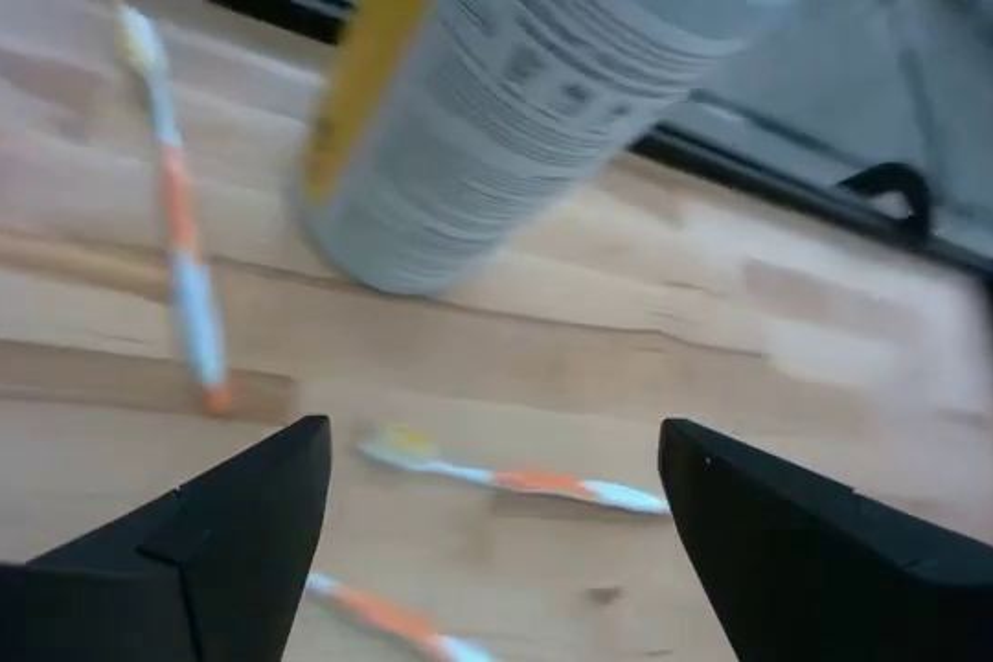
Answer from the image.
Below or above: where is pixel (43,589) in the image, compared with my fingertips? below
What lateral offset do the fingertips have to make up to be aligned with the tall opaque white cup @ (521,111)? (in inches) right 0.5 inches
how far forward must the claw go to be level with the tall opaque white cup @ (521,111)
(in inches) 3.8 inches
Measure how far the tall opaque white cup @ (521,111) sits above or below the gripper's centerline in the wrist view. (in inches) up 2.3 inches
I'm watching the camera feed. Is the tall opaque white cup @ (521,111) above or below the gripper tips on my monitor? above
